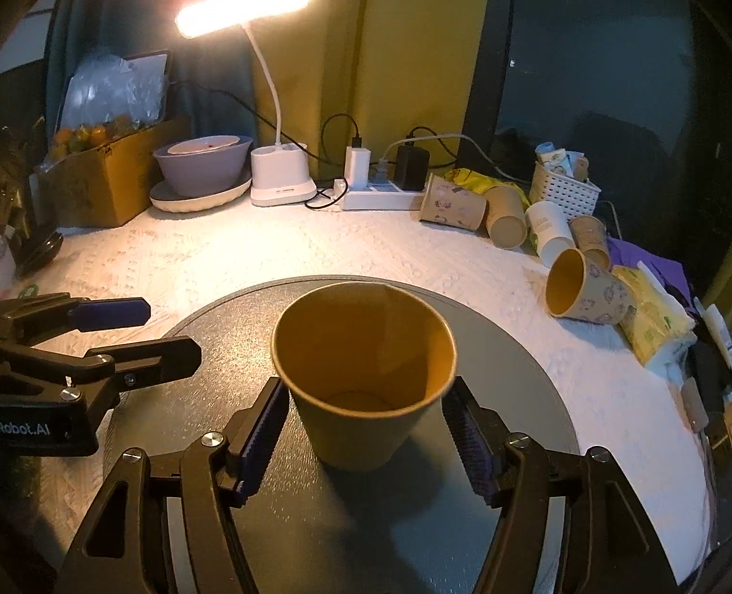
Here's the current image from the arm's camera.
foreground pick, the round grey mat at (514, 354) vs the brown paper cup at (364, 373): brown paper cup
foreground pick, the white basket at (566, 190) vs the bench at (225, 257): bench
foreground pick, point (272, 473) vs point (258, 478): point (258, 478)
foreground pick, point (494, 309) vs point (254, 470): point (254, 470)
foreground pick, point (480, 65) vs point (234, 473): point (234, 473)
measured distance the bench at (225, 257) to the white basket at (566, 190) (cm): 46.5
